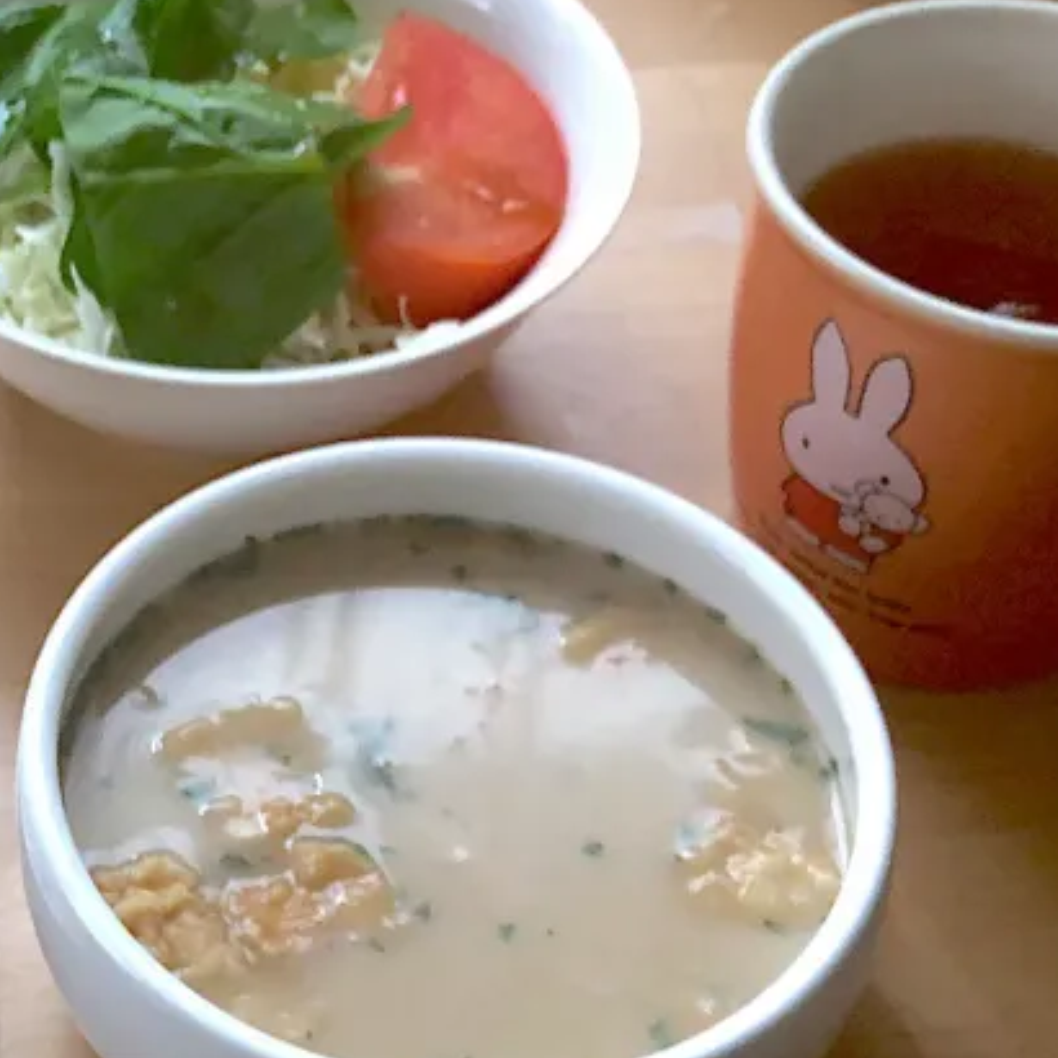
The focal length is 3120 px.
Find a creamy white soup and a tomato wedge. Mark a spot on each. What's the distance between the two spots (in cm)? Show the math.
Creamy white soup: at (452, 798), depth ≈ 45.3 cm
Tomato wedge: at (450, 176), depth ≈ 56.9 cm
Difference in the image plane ≈ 10.5 cm
Depth difference = 56.9 - 45.3 = 11.6 cm
Straight-line distance = sqrt(difference in the image plane^2 + depth difference^2) = sqrt(10.5^2 + 11.6^2) = 15.6 cm
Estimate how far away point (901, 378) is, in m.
0.48
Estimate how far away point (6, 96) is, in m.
0.58
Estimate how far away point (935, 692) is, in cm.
52.1
